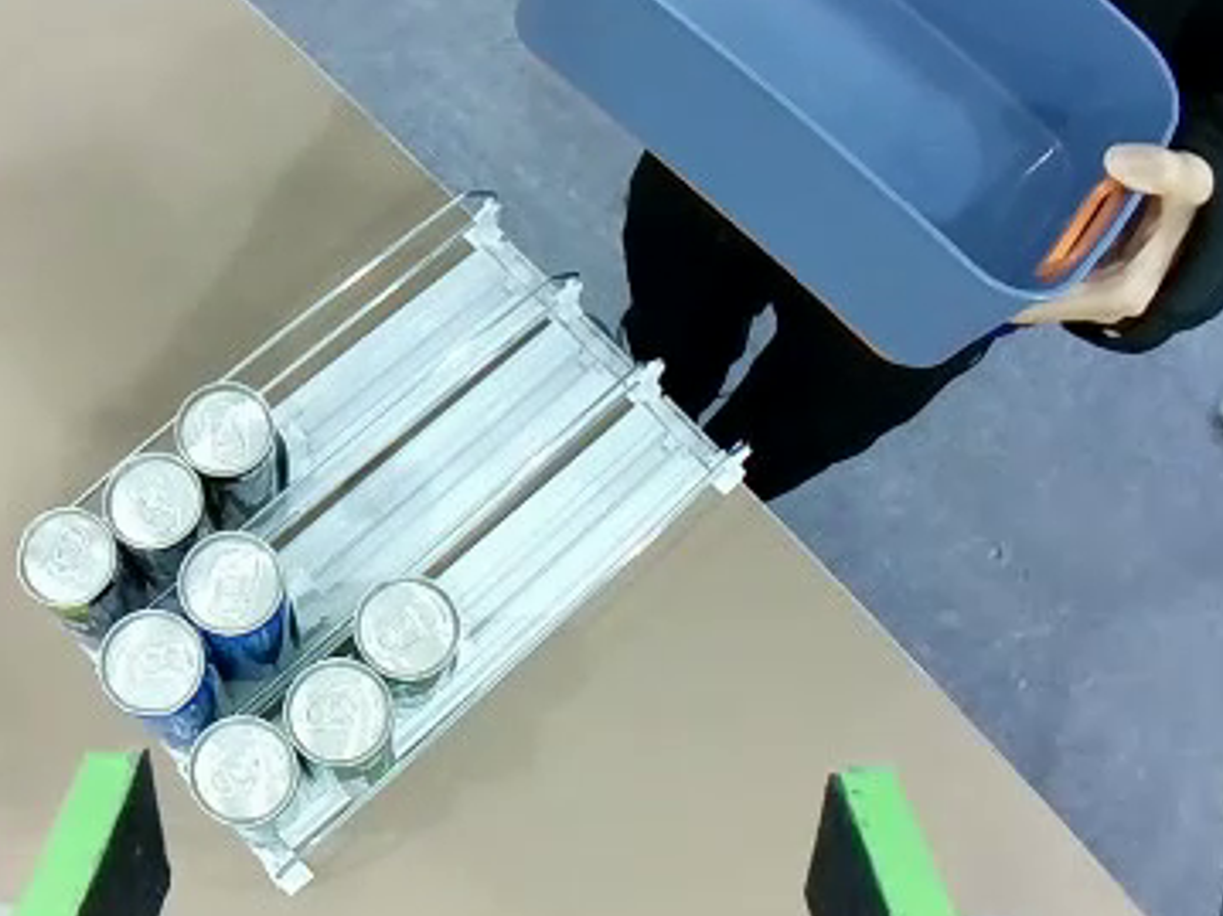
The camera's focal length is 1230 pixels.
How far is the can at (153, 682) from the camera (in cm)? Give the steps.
Actual span ~ 5.0 cm
Edges: (126, 710), (199, 638)
Apparent span = sqrt((199 - 126)**2 + (710 - 638)**2) = 103 px
Depth = focal length * actual span / apparent span = 1230 * 5.0 / 103 = 59.7 cm
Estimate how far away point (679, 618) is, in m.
0.737
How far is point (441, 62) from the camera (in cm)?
193.9
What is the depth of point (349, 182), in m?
0.824
